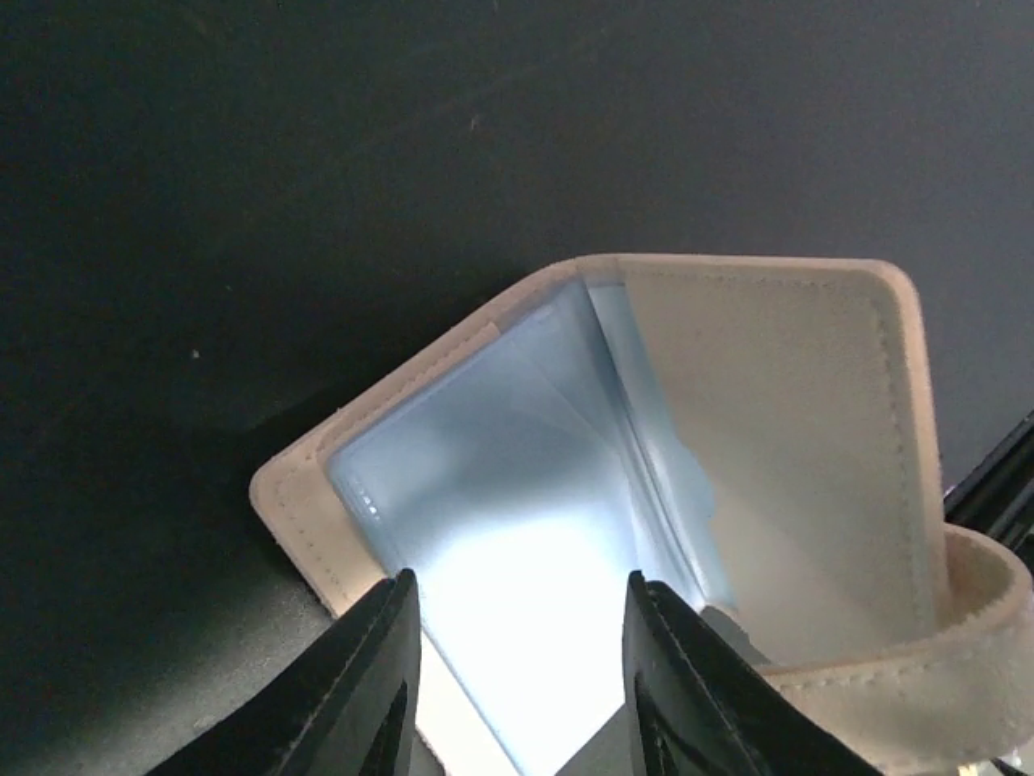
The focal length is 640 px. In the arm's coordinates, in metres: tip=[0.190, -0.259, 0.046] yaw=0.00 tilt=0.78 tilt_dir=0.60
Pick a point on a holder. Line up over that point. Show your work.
Holder: pixel (776, 406)
Going straight down, the gripper lands at: (426, 566)
Gap right in the image ≈ 0.031 m
Gap up in the image ≈ 0.031 m
Image right, in the arm's axes = (cos(yaw), sin(yaw)) = (cos(0.00), sin(0.00)) = (1.000, 0.000)
Image up, in the arm's axes = (-sin(yaw), cos(yaw)) = (0.000, 1.000)
Move = gap right * image right + gap up * image up = 0.031 * (1.000, 0.000) + 0.031 * (0.000, 1.000) = (0.031, 0.031) m
Goal = tip + move = (0.190, -0.259) + (0.031, 0.031) = (0.221, -0.228) m
Length of the move = sqrt(0.031^2 + 0.031^2) = 0.044 m
Lined up before the move (within 0.02 m)? 0.044 >= 0.02, so no
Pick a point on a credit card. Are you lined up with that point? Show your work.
Credit card: pixel (503, 518)
Going straight down, the gripper lands at: (426, 566)
Gap right in the image ≈ 0.016 m
Gap up in the image ≈ 0.007 m
Image right, in the arm's axes = (cos(yaw), sin(yaw)) = (cos(0.00), sin(0.00)) = (1.000, 0.000)
Image up, in the arm's axes = (-sin(yaw), cos(yaw)) = (0.000, 1.000)
Move = gap right * image right + gap up * image up = 0.016 * (1.000, 0.000) + 0.007 * (0.000, 1.000) = (0.016, 0.007) m
Goal = tip + move = (0.190, -0.259) + (0.016, 0.007) = (0.206, -0.252) m
Length of the move = sqrt(0.016^2 + 0.007^2) = 0.017 m
Lined up (within 0.02 m)? 0.017 < 0.02, so yes
